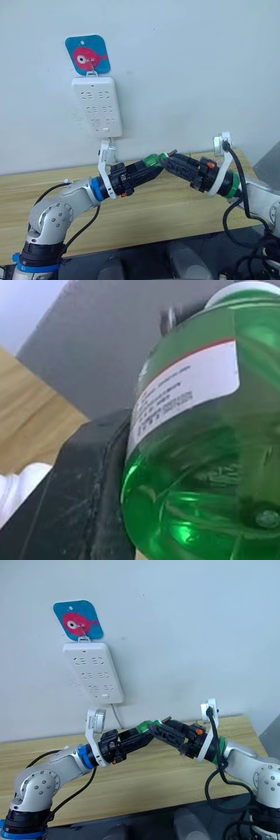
Relative to the camera, the surface at column 168, row 490 sits at a depth of 3.1 in.
Measured from the camera, the bottle at column 256, row 447 is 2.9 in away.
In the depth comparison of the surface at column 32, row 420 and the surface at column 119, row 430, the closer one is the surface at column 119, row 430.
From the lens, the surface at column 272, row 435 is about 2.8 in away.
The distance between the lens and the surface at column 90, row 524 is 2.7 in.
The distance from the camera to the surface at column 243, row 330 comes out to 3.2 in.
The vector from the bottle at column 256, row 447 to the surface at column 119, row 430 has a length of 0.9 in.
